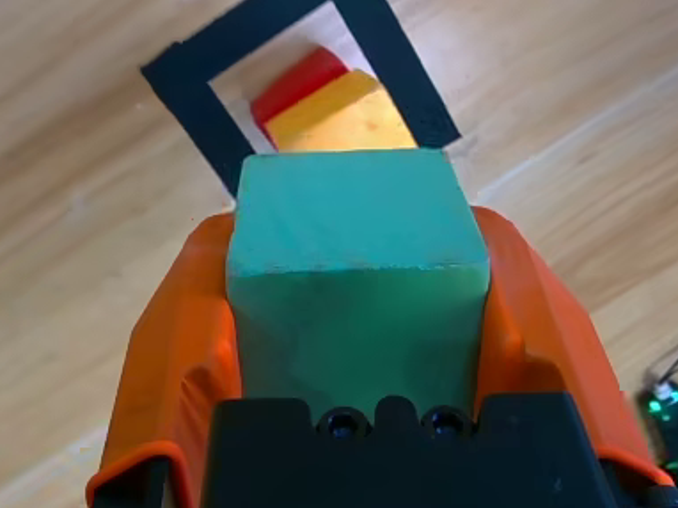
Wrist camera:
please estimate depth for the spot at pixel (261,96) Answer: Approximately 29.5 centimetres.
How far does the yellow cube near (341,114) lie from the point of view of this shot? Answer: Approximately 22.3 centimetres.
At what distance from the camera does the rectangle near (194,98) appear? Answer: Approximately 29.1 centimetres.
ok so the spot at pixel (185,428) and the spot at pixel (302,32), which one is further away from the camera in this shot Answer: The spot at pixel (302,32).
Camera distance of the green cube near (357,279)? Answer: Approximately 11.1 centimetres.
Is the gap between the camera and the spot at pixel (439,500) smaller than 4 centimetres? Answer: No.
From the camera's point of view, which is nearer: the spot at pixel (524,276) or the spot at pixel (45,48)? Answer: The spot at pixel (524,276).
